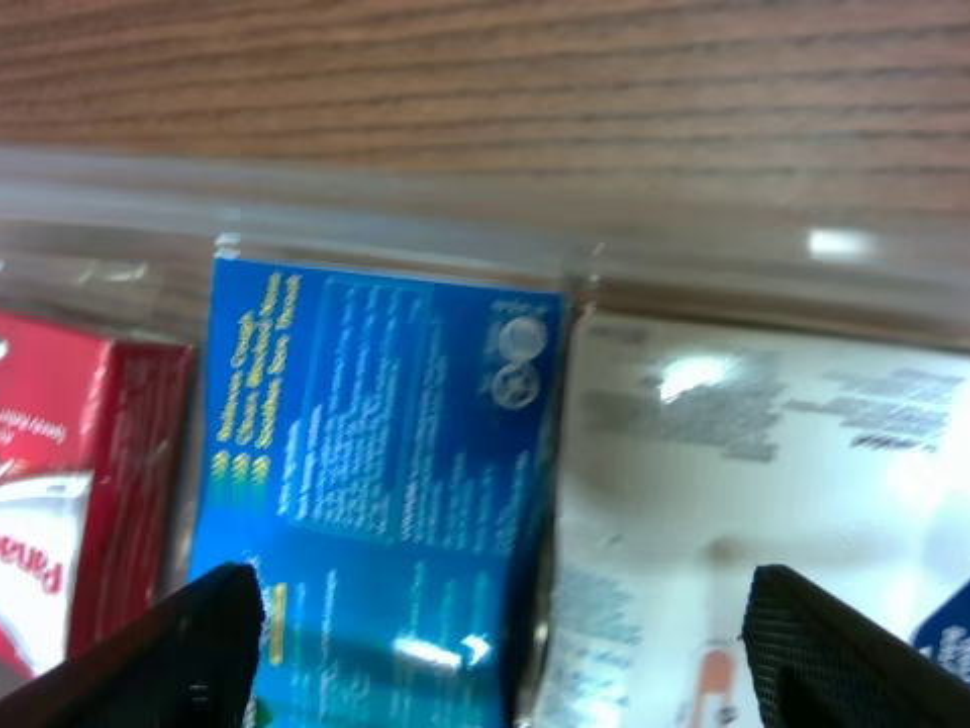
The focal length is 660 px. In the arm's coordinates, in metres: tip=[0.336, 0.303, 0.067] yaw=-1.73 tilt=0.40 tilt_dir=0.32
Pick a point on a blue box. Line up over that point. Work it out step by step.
Blue box: at (384, 373)
Spot straight below the gripper: (530, 519)
Offset right in the image ≈ -0.031 m
Offset up in the image ≈ 0.029 m
Image right, in the arm's axes = (cos(yaw), sin(yaw)) = (cos(-1.73), sin(-1.73)) = (-0.159, -0.987)
Image up, in the arm's axes = (-sin(yaw), cos(yaw)) = (0.987, -0.159)
Move = offset right · image right + offset up · image up = -0.031 · (-0.159, -0.987) + 0.029 · (0.987, -0.159) = (0.034, 0.026) m
New position = tip + move = (0.336, 0.303) + (0.034, 0.026) = (0.370, 0.329) m
Distance to move = √(0.034² + 0.026²) = 0.043 m
Lined up to begin with (within 0.02 m)? 0.043 ≥ 0.02, so no
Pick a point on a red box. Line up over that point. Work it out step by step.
Red box: at (25, 437)
Spot straight below the gripper: (530, 519)
Offset right in the image ≈ -0.124 m
Offset up in the image ≈ 0.010 m
Image right, in the arm's axes = (cos(yaw), sin(yaw)) = (cos(-1.73), sin(-1.73)) = (-0.159, -0.987)
Image up, in the arm's axes = (-sin(yaw), cos(yaw)) = (0.987, -0.159)
Move = offset right · image right + offset up · image up = -0.124 · (-0.159, -0.987) + 0.010 · (0.987, -0.159) = (0.030, 0.121) m
New position = tip + move = (0.336, 0.303) + (0.030, 0.121) = (0.366, 0.424) m
Distance to move = √(0.030² + 0.121²) = 0.125 m
Lined up to begin with (within 0.02 m)? 0.125 ≥ 0.02, so no
